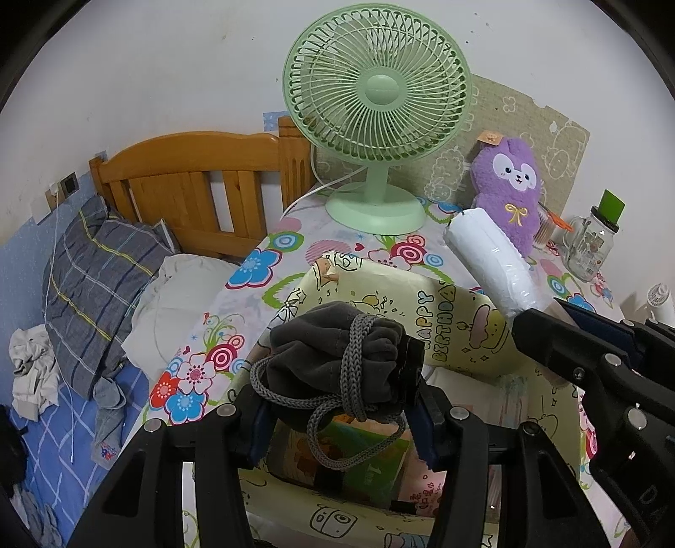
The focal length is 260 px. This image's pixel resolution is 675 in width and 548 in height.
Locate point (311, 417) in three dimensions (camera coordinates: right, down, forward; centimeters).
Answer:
(-1.0, 4.3, 8.4)

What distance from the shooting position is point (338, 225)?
391mm

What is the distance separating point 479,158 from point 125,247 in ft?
2.947

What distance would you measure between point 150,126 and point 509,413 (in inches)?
36.98

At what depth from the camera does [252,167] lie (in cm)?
50.5

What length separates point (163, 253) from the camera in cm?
62.6

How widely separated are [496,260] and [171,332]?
392 mm

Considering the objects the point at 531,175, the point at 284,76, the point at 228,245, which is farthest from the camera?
the point at 228,245

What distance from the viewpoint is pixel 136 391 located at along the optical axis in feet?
1.484

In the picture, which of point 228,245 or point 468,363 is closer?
point 468,363

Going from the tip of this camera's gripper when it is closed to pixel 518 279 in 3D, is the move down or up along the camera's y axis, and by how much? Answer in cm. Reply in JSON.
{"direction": "up", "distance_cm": 4.1}

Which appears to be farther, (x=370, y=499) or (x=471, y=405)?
(x=471, y=405)

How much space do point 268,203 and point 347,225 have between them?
11.75 inches

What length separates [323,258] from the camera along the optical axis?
0.172 metres

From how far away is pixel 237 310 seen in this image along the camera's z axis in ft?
0.870

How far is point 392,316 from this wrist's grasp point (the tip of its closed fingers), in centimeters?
7.0

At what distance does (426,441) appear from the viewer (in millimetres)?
72

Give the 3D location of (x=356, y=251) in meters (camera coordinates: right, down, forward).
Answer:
(0.022, -0.059, 0.346)

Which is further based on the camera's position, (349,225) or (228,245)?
(228,245)

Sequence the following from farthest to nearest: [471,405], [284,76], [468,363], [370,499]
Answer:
[284,76]
[468,363]
[471,405]
[370,499]

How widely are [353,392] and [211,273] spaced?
0.407 m

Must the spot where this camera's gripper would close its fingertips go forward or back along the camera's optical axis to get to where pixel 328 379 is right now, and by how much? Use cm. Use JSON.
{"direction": "back", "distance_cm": 4.4}

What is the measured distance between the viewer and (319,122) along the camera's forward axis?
0.249 metres

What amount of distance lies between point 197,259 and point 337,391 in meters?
0.457

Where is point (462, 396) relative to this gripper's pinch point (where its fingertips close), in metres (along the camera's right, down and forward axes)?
(0.093, 0.042, 0.039)

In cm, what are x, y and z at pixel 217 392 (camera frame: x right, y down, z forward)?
(-10.8, 8.6, 19.9)

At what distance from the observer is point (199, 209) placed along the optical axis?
0.631m
